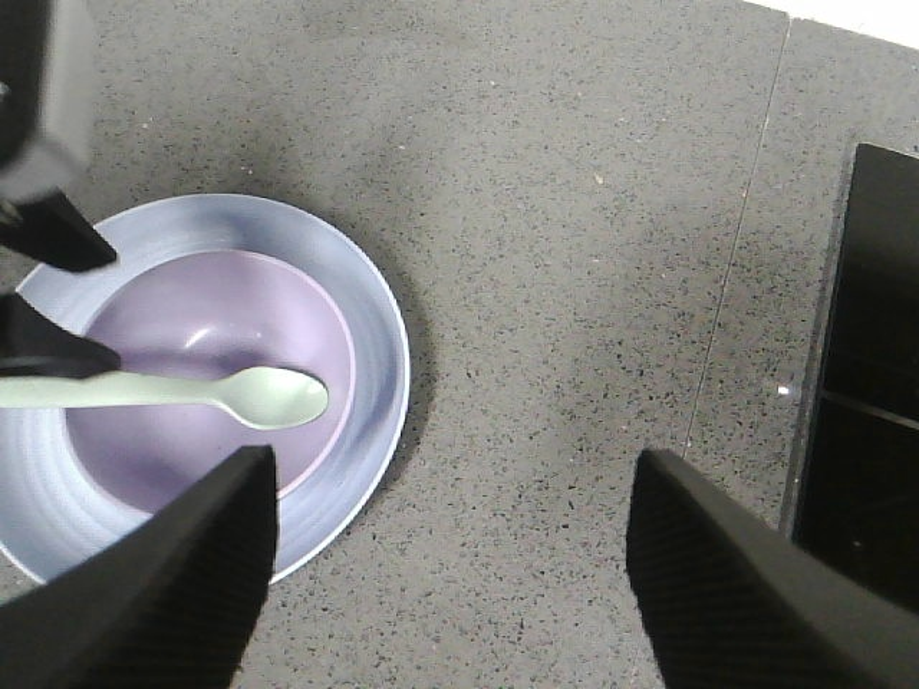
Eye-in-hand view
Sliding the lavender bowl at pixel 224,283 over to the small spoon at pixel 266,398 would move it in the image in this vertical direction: down.
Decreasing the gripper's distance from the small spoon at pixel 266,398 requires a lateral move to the left.
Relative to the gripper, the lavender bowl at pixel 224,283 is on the left.
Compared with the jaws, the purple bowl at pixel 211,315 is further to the left in the image.
